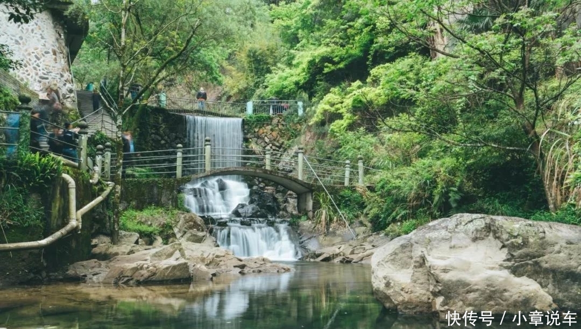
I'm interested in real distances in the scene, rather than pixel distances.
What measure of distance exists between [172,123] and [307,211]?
833cm

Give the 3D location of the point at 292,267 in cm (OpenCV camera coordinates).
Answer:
(5, 256, 1348)

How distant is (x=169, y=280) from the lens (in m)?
10.0

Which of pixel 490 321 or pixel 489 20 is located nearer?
pixel 490 321

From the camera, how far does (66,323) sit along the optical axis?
632 centimetres

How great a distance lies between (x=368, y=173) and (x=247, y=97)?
1498cm

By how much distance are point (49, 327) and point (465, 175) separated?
10.9m

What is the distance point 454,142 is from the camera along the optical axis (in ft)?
36.6

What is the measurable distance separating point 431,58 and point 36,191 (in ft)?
44.5

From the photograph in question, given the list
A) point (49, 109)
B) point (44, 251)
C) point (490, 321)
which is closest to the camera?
point (490, 321)

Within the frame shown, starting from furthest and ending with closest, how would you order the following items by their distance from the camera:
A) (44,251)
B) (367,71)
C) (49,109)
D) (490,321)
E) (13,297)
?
1. (367,71)
2. (49,109)
3. (44,251)
4. (13,297)
5. (490,321)

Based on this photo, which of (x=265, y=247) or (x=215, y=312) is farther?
(x=265, y=247)

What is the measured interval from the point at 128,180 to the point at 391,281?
1038 cm

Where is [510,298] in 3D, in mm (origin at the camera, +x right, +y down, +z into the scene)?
(2623, 1598, 6496)

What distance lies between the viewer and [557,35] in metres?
13.8

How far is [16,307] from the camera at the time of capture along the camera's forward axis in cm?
717

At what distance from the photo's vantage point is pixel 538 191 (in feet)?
39.5

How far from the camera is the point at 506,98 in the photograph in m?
12.3

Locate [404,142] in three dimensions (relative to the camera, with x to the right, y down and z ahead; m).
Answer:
(3.77, -0.74, 18.08)

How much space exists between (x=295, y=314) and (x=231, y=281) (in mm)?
3380

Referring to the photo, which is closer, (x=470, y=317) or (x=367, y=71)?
(x=470, y=317)

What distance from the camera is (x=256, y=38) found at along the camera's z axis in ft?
105

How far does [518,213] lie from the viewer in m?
12.0
